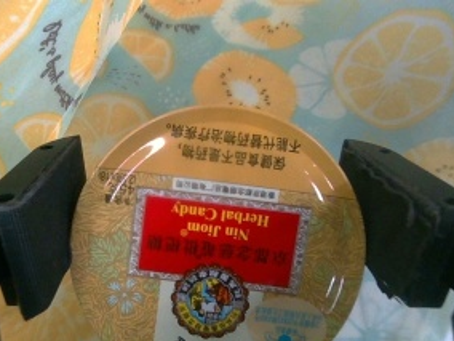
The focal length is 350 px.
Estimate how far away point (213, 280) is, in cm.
8.3
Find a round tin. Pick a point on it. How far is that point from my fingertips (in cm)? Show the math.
Where the fingertips would meet: at (202, 177), depth ~ 10.8 cm
Round tin: at (218, 247), depth ~ 8.2 cm
Ahead = object depth - fingertip depth = 8.2 - 10.8 = -2.6 cm
Right of the fingertips ~ 0.3 cm
Down from the fingertips ~ 1.8 cm
Straight-line distance = sqrt(ahead**2 + right**2 + down**2) = sqrt((-2.6)**2 + 0.3**2 + 1.8**2) = 3.2 cm
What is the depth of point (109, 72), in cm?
16.4
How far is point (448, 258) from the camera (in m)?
0.07
